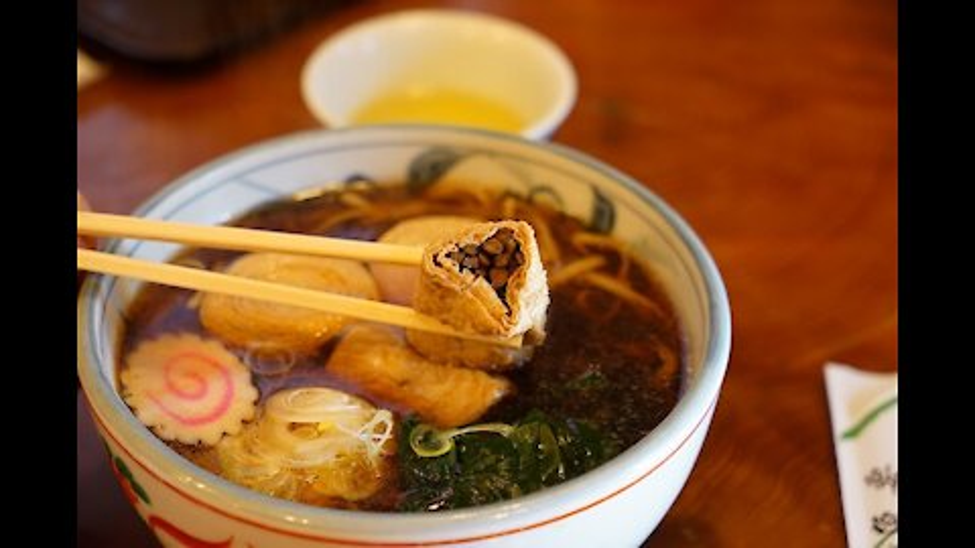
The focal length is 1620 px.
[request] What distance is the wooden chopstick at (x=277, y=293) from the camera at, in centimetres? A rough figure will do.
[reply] 45
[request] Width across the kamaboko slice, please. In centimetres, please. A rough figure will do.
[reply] 4
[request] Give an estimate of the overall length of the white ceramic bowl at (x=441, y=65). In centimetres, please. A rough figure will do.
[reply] 12
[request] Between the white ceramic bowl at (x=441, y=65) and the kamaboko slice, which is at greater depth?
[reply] white ceramic bowl
